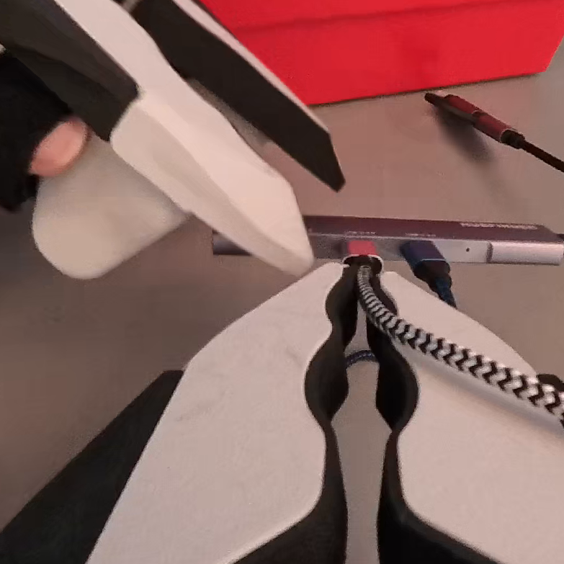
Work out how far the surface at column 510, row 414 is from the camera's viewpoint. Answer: 8.2 cm
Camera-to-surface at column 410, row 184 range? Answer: 28.0 cm
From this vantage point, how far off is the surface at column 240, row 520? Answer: 7.2 cm
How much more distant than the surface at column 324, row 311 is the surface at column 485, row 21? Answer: 17.6 cm
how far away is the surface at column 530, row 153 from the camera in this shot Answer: 29.0 cm
